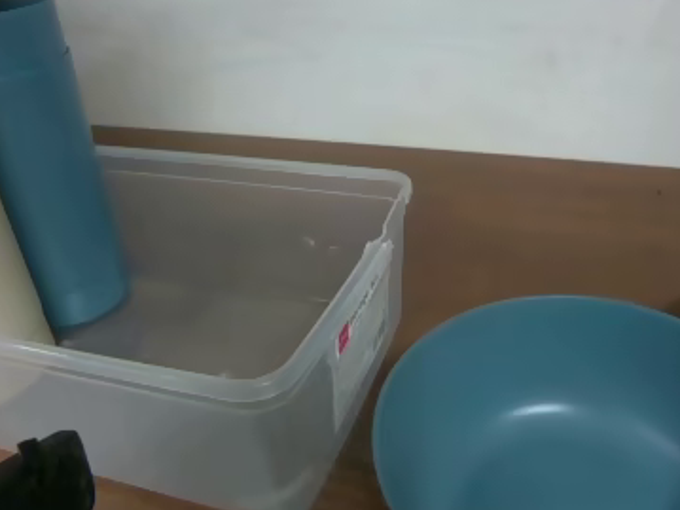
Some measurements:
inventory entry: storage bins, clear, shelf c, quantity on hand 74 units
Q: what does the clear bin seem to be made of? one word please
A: plastic
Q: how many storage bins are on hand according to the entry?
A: 74 units
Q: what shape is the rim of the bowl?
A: round
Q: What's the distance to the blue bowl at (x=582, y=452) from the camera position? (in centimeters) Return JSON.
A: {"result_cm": 28.8}
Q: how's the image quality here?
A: it's a bit soft and blurry, with fairly dim lighting.
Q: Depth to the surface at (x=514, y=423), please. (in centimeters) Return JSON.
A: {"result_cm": 30.2}
